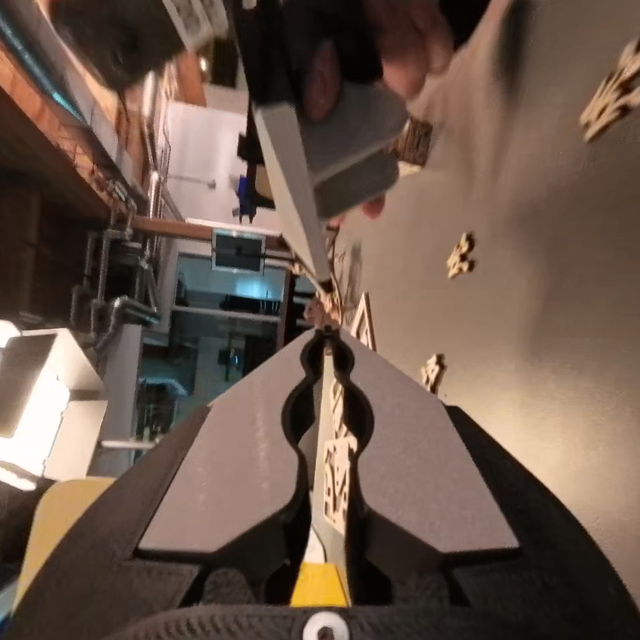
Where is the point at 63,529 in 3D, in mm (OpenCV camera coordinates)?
(-335, 278, 485)

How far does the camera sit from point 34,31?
3.110m

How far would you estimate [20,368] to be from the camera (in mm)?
581

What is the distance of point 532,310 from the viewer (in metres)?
0.134

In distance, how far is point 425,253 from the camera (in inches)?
9.49

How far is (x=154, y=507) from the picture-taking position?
0.068 metres

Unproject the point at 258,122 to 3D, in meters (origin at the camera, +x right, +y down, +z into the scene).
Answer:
(-0.022, -0.072, 0.159)

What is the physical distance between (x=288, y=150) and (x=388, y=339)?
171mm

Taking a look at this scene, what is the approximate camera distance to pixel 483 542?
2.36 inches

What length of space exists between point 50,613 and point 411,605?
5.2 cm

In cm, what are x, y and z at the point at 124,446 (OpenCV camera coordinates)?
(-41.2, 27.3, 80.3)

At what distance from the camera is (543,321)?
0.127 meters

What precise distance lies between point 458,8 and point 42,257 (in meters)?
5.042

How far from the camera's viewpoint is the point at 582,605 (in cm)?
5.1

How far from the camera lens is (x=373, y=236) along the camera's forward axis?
386 millimetres
